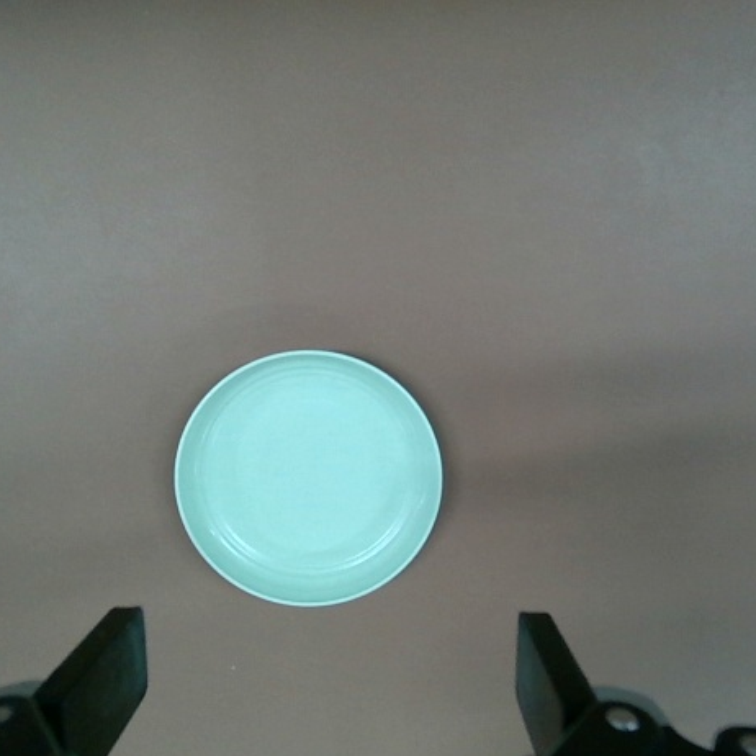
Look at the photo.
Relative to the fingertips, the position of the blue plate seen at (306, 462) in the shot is higher.
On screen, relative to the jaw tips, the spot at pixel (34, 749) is lower.
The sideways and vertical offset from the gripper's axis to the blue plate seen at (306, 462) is 42 mm to the left and 30 mm down.
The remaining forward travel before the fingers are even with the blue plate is 328 mm.
